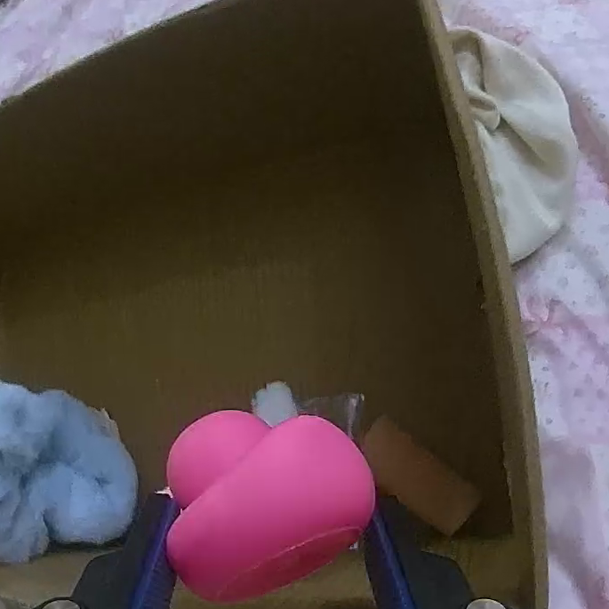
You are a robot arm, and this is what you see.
which of the cream cloth at (523,147) and the small brown block does the camera see from farther away
Answer in a sentence.

Of the cream cloth at (523,147) and the small brown block, the more remote from the camera is the cream cloth.

which of the pink rubber duck and the fluffy blue cloth at (35,468) does the camera see from farther away
Answer in a sentence.

Of the pink rubber duck and the fluffy blue cloth at (35,468), the more remote from the camera is the fluffy blue cloth.

I'm about to grab the pink rubber duck. How wide is it? Tell me briefly.

The pink rubber duck is roughly 3.9 centimeters across.

